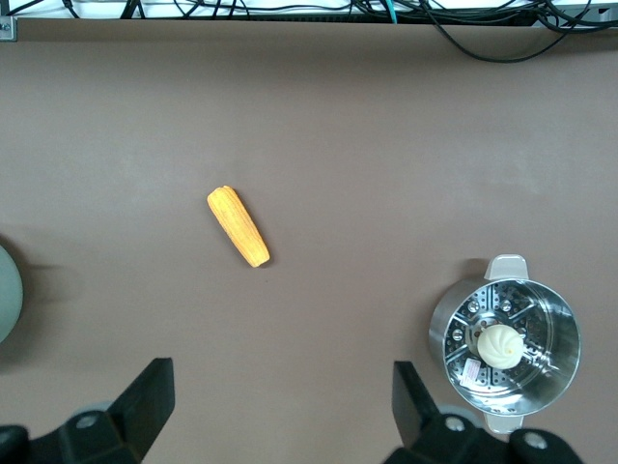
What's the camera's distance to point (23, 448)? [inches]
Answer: roughly 3.9 inches
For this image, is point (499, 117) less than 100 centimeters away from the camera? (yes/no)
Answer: yes
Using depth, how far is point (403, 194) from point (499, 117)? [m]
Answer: roughly 0.229 meters
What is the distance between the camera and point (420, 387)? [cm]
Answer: roughly 12.5 centimeters
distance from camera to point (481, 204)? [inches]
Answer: roughly 27.3 inches
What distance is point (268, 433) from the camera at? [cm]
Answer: roughly 71.0 centimeters
